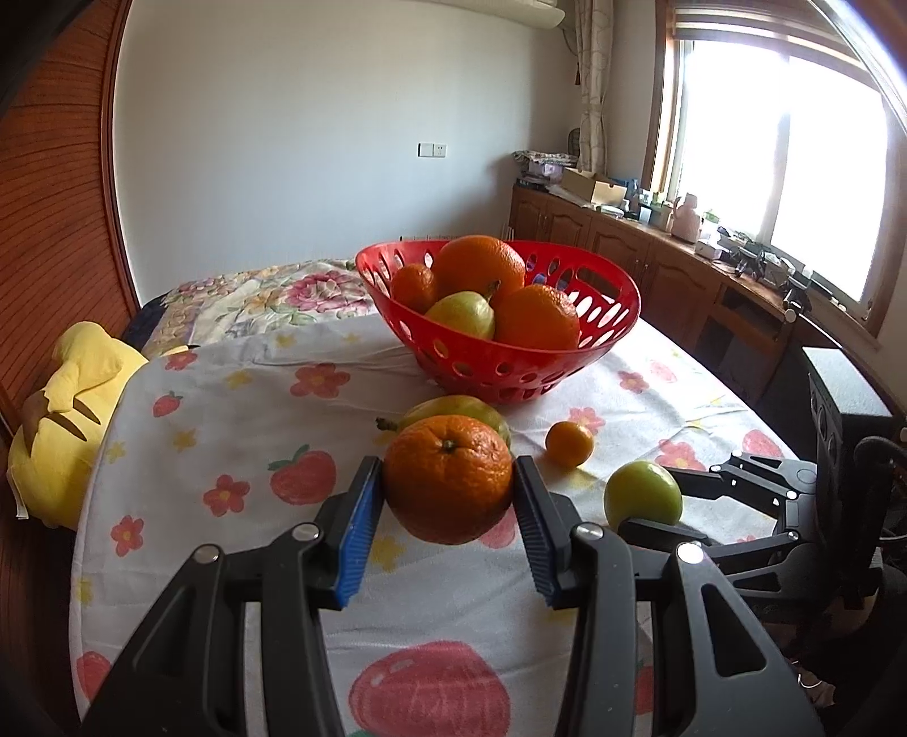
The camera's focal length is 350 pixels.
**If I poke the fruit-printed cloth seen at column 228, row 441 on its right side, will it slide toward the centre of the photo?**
no

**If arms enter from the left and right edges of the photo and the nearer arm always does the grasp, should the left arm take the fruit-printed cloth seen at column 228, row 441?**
yes

